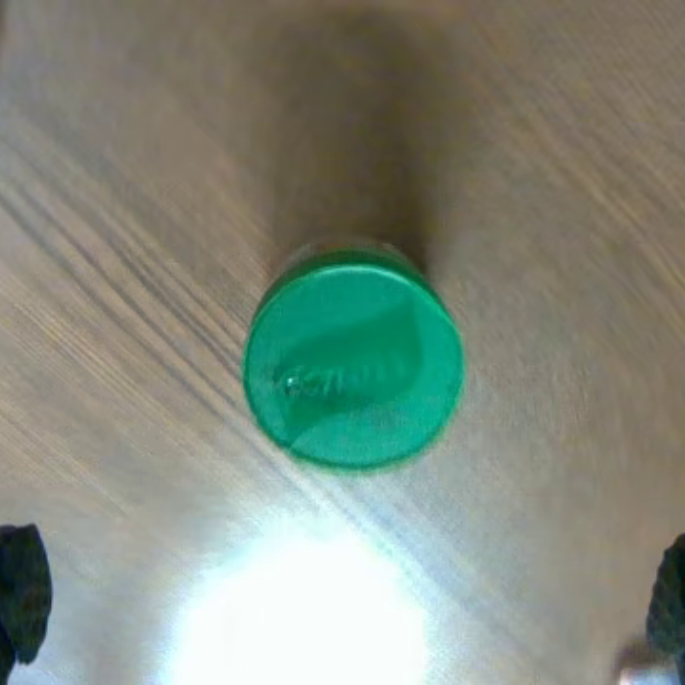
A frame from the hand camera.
**Question:** gripper pushed 4.8 centimetres where it points... still short of the green-lidded jar @ [352, 349]? Return a boolean.
**Answer:** True

**Question:** How much do the fingers need to go left or right to get in line with the green-lidded jar @ [352, 349] (centimetres)? Positive means right.
**Answer:** +0.3

